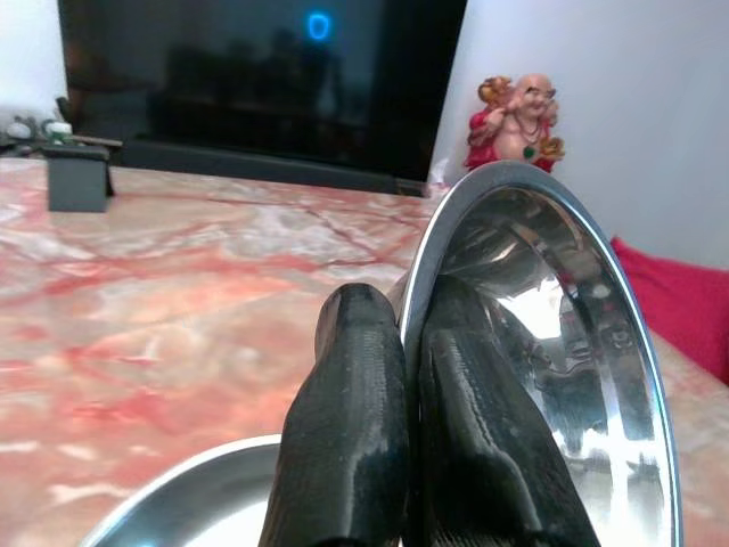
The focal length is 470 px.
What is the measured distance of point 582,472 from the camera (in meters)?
0.172

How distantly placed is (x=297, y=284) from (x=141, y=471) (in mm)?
265

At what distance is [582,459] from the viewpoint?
174mm

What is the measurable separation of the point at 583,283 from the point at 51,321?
39.3 centimetres

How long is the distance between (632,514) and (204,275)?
42.6 centimetres

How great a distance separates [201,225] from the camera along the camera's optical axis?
611 mm

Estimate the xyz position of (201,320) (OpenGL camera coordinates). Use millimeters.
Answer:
(-145, -42, -404)

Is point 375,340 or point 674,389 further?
point 674,389

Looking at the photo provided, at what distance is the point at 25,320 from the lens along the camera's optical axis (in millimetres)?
365

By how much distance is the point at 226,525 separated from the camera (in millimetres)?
219

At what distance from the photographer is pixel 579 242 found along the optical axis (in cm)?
16.4

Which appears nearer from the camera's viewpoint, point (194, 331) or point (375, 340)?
point (375, 340)

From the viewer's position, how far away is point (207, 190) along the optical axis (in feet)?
2.485

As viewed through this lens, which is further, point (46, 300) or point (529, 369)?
point (46, 300)

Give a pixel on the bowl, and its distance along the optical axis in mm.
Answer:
(546, 332), 180 mm

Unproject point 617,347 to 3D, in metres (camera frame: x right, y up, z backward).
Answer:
(0.099, -0.029, -0.177)

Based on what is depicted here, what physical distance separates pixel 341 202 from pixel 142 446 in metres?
0.600

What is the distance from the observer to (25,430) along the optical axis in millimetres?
271
